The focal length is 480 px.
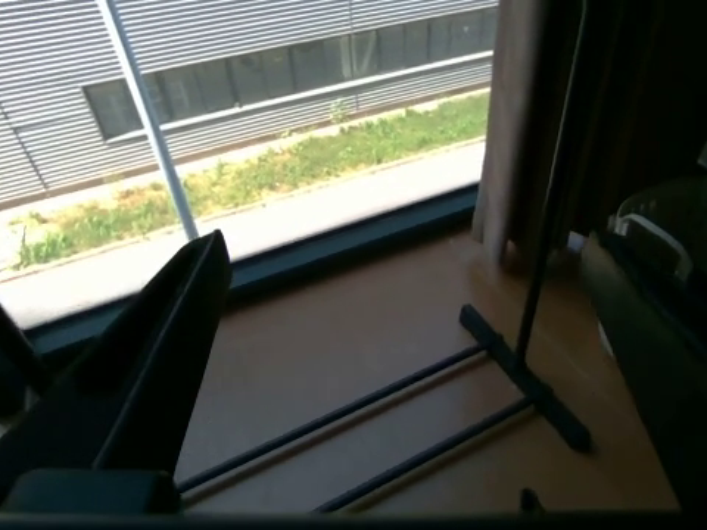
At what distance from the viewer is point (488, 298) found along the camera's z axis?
147.6cm

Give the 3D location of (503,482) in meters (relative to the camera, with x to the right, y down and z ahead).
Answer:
(0.330, 0.480, 1.045)

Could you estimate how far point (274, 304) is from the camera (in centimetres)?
152.8

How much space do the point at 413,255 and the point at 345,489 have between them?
822 mm

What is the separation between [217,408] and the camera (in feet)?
4.139

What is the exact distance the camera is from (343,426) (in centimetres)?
118.7

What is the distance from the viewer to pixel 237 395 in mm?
1284

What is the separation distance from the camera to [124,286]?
146.8 centimetres

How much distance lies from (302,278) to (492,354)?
25.70 inches

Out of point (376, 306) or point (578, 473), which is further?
point (376, 306)

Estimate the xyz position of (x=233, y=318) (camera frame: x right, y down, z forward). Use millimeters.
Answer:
(-367, 165, 1493)

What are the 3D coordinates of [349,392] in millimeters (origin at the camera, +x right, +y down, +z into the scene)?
(-9, 333, 1260)

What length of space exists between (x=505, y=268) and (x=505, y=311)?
7.37 inches

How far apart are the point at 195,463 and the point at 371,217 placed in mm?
963

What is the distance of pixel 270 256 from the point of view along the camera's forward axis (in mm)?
1609

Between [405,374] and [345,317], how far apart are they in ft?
0.901

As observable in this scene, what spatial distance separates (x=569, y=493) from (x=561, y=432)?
138mm

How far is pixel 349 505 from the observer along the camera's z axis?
39.71 inches

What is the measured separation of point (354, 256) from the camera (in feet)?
5.374
